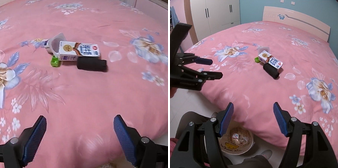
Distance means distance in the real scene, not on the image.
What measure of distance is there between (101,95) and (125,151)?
190 mm

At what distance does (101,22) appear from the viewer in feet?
1.803

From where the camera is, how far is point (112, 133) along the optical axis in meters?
0.207

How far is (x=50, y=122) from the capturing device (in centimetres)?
22.2

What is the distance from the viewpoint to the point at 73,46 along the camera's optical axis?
12.93 inches

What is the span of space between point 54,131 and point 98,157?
103 mm

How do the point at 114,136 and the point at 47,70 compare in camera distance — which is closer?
the point at 114,136

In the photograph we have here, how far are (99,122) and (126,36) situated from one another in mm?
414

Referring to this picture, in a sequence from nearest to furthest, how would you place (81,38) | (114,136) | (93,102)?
(114,136)
(93,102)
(81,38)

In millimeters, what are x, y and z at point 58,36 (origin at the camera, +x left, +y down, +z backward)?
(77, -147, -329)

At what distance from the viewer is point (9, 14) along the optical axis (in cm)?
80.0

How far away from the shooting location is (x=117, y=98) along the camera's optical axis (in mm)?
257

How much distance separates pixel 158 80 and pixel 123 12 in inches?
27.52

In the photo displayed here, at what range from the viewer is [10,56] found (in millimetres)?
365

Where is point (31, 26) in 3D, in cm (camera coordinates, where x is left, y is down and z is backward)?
(28.4, -31.9, -53.3)

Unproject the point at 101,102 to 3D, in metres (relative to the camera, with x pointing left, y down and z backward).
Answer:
(-0.039, 0.040, -0.249)

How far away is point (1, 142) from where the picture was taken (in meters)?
0.189

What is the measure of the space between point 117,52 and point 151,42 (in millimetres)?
234

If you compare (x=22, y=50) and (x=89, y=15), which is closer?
(x=22, y=50)

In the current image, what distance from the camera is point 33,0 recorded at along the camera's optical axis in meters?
1.069

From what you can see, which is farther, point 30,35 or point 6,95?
point 30,35

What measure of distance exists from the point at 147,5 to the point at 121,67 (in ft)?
5.919

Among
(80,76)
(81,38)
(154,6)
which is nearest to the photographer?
(80,76)
